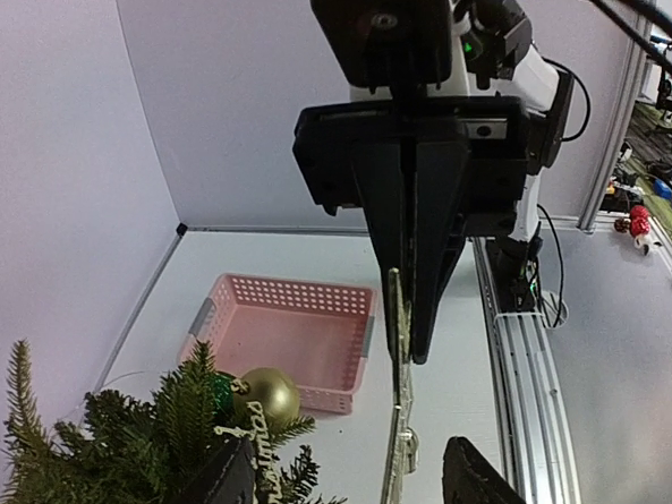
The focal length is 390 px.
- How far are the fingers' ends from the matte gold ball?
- 22.1 cm
